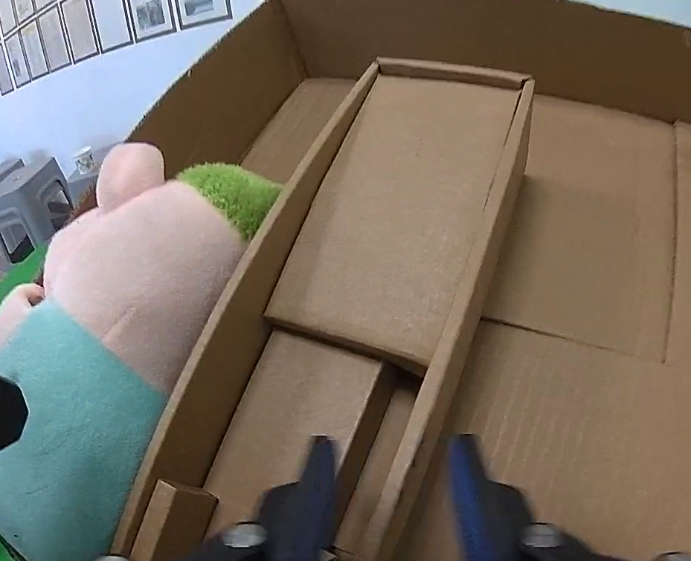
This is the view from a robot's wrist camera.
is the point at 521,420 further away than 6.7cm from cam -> Yes
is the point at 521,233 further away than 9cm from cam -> Yes
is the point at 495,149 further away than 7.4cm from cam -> Yes
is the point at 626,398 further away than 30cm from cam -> No
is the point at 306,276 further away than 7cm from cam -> Yes
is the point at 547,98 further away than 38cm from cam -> No
